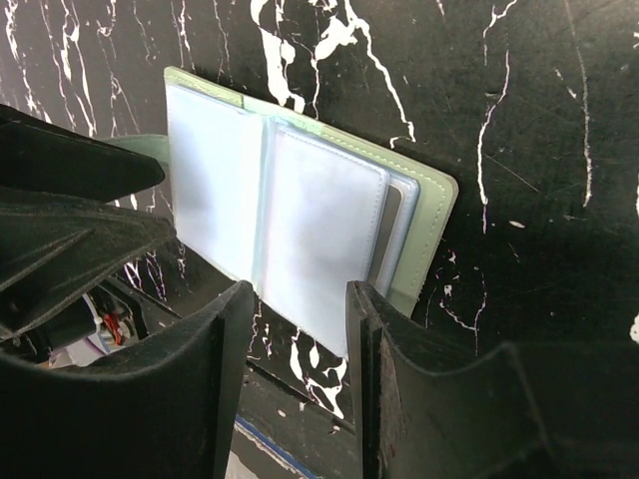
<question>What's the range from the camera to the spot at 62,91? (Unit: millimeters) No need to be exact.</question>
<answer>~308 mm.</answer>
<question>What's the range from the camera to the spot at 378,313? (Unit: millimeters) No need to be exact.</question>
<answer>~104 mm.</answer>
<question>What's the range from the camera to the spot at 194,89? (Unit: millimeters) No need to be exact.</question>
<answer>~188 mm.</answer>
